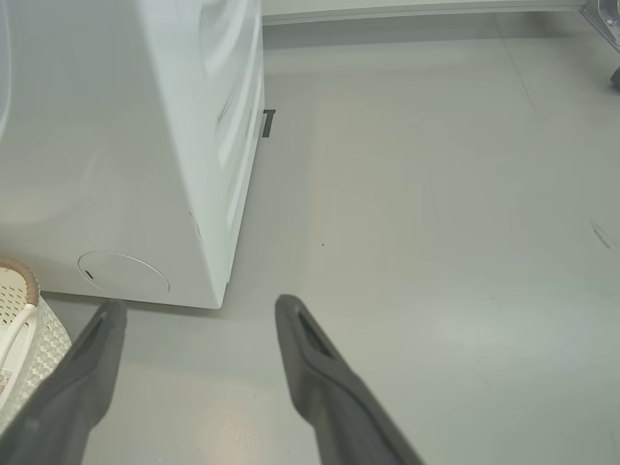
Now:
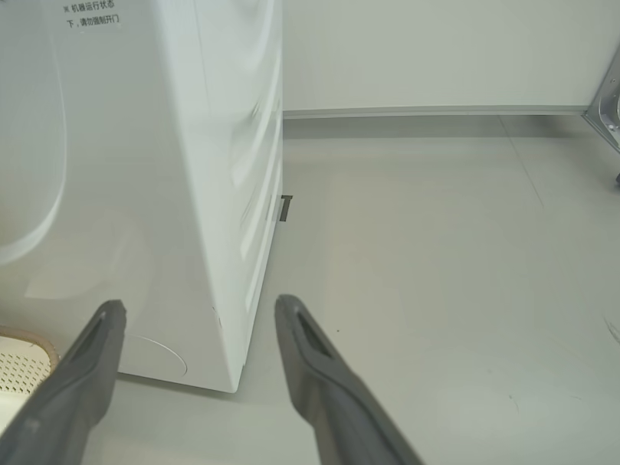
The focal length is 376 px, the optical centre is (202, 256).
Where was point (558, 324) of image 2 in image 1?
[543, 227]
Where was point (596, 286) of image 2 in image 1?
[584, 188]
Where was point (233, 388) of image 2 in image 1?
[217, 305]
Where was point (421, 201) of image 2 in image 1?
[409, 108]
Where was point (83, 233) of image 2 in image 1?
[39, 137]
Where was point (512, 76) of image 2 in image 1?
out of view
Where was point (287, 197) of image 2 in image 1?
[269, 111]
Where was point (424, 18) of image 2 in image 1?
out of view
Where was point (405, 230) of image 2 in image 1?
[392, 140]
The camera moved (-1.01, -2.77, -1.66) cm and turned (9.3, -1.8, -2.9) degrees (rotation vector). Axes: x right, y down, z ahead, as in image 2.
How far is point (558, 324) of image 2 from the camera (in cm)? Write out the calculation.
Match in image 1: (543, 227)
Lens distortion: too large to triangulate
Estimated depth ~ 45.5 cm
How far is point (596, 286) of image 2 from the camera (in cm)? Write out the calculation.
Match in image 1: (584, 188)
Lens distortion: too large to triangulate
Estimated depth ~ 47.8 cm
